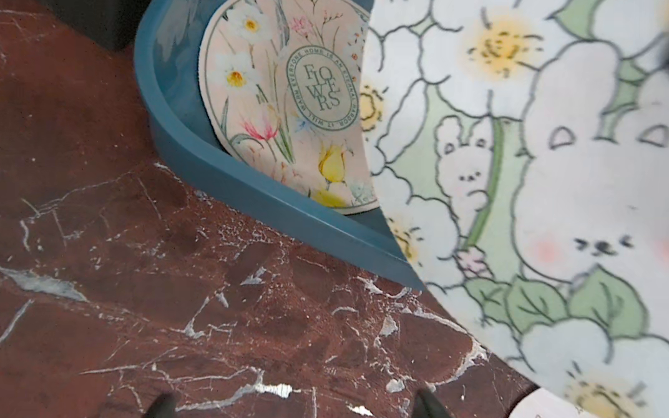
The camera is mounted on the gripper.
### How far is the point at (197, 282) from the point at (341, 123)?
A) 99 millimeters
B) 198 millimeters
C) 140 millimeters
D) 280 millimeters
C) 140 millimeters

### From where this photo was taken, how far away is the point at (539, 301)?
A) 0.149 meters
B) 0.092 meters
A) 0.149 meters

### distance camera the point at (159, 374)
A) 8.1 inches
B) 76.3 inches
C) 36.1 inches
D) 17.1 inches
A) 8.1 inches

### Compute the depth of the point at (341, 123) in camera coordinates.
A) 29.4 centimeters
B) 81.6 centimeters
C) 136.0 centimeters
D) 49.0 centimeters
A) 29.4 centimeters

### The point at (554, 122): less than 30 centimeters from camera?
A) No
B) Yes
B) Yes

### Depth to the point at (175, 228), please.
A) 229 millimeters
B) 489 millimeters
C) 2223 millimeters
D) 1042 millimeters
A) 229 millimeters

